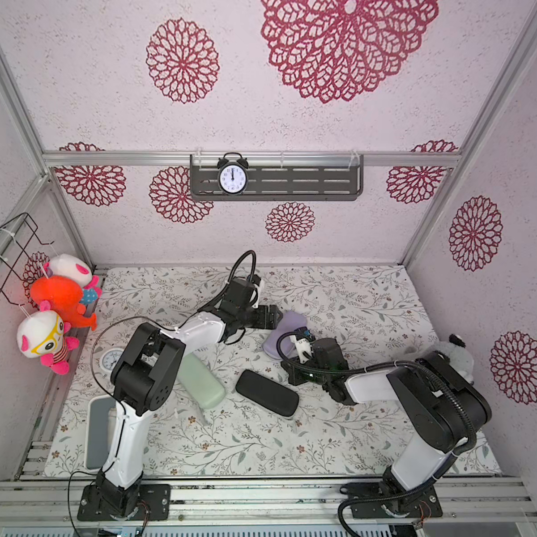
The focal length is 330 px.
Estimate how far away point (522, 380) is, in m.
0.79
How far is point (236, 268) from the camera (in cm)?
80.4
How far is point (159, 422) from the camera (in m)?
0.88
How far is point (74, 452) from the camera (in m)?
0.83
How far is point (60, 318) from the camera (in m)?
0.87
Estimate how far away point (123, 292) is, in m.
1.17
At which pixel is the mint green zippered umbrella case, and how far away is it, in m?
(206, 388), 0.910 m
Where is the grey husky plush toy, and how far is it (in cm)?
(454, 348), 77.7 cm
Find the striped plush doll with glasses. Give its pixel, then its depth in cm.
(41, 334), 81.3 cm
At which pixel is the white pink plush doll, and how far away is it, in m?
(64, 265), 0.961 m
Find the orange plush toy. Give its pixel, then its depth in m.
(54, 292), 0.916 m
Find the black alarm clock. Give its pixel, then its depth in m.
(233, 179), 0.920 m
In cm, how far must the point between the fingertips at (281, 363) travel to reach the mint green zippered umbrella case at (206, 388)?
22.9
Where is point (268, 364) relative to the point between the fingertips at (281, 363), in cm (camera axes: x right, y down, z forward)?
-3.5, 0.6, 1.6
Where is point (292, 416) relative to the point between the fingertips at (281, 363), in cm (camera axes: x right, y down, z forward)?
1.5, 11.8, -10.5
